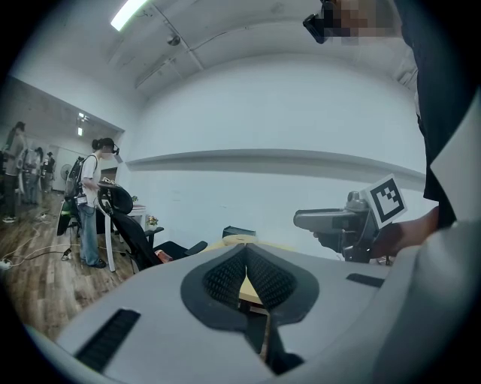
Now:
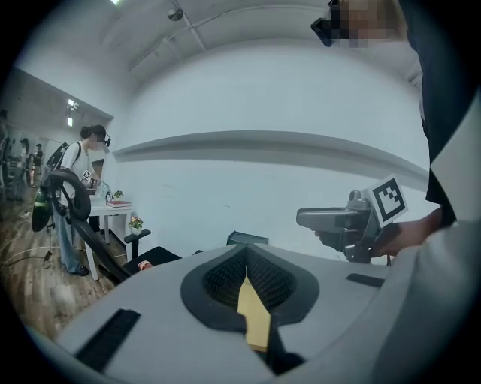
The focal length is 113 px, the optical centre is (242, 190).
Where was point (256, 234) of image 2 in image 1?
[247, 228]
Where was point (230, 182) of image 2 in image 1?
[225, 188]
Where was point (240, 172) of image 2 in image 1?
[233, 179]
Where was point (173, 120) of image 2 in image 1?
[178, 138]
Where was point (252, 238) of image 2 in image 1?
[242, 231]
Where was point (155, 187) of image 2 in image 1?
[166, 193]
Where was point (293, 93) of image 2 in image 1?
[272, 113]
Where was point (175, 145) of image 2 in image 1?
[181, 158]
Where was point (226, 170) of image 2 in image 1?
[222, 178]
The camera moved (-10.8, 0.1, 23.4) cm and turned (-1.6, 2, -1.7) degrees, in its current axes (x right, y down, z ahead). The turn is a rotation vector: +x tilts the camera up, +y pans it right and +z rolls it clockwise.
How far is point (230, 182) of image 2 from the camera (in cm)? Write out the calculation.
Same point in image 1: (225, 188)
Lens distortion: small
With the camera's turn undone = (225, 188) rotated by (1.6, -2, 1.7) degrees = (221, 184)
Parallax in x = 221 − 230 = -9 px, too small to triangulate
Estimated depth ≈ 82.8 cm
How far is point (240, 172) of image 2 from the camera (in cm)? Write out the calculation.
Same point in image 1: (233, 179)
Lens distortion: small
With the camera's turn undone = (233, 179) rotated by (1.6, -2, 1.7) degrees = (229, 175)
Parallax in x = 229 − 240 = -11 px
Pixels from centre = 229 − 242 = -13 px
Depth = (focal length × move right − pixels from centre × move ahead) ÷ parallax = (113 × (-10.8) − (-13) × 23.4) ÷ (-11) = (-1220.4 − (-304.2)) ÷ (-11) = -916.2 ÷ (-11) = 83.3 cm
